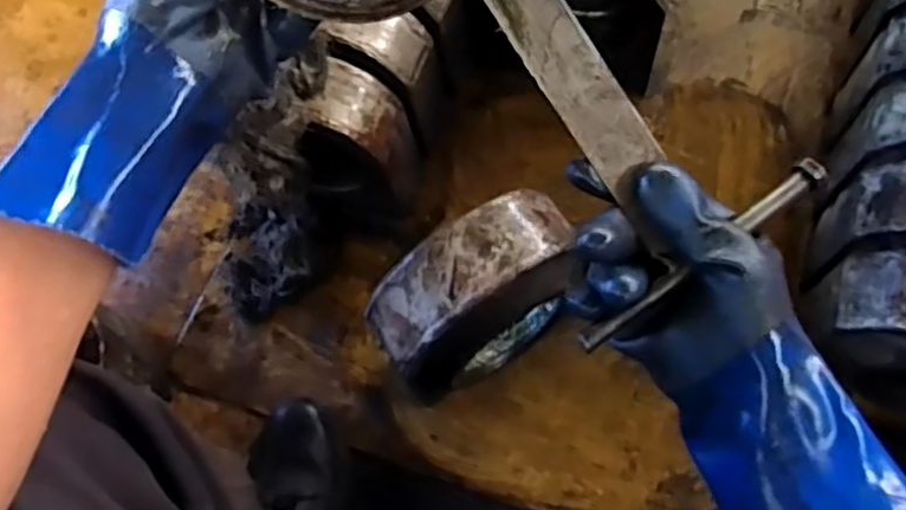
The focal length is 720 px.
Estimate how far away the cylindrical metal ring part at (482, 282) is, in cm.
73.1
